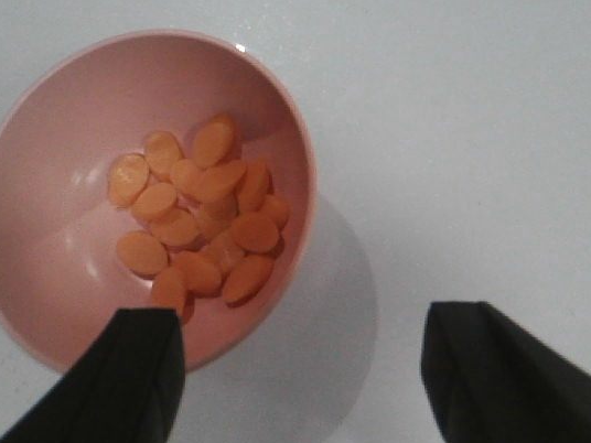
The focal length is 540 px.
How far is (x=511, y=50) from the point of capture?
25.3 centimetres

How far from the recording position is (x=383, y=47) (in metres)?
0.262

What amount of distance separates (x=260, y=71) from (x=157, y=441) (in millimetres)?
141

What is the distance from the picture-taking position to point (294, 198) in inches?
8.79

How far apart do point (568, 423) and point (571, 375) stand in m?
0.013

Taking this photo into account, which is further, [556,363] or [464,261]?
[464,261]

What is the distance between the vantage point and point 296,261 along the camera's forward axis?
0.185 m

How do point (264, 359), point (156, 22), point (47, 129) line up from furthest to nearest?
1. point (156, 22)
2. point (264, 359)
3. point (47, 129)

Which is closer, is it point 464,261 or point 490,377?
point 490,377

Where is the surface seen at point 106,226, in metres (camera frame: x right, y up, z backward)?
(-0.083, -0.002, -0.239)

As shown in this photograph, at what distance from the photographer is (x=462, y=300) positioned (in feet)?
0.764

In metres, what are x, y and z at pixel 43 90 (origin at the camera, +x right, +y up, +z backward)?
(-0.100, 0.052, -0.214)

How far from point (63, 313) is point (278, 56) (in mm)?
153

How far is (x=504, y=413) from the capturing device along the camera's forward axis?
93 mm

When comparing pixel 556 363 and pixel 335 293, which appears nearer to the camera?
pixel 556 363

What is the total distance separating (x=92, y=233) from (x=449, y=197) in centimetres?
15.7

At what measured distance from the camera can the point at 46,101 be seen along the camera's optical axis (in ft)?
0.701

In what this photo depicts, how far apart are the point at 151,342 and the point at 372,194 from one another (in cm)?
16.0

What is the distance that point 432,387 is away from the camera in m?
0.117

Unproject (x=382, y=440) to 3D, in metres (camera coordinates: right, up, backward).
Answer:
(0.035, -0.088, -0.225)

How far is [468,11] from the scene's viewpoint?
0.260 m

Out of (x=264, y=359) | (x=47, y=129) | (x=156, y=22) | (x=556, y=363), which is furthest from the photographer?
(x=156, y=22)

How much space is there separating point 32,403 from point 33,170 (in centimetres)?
10.7
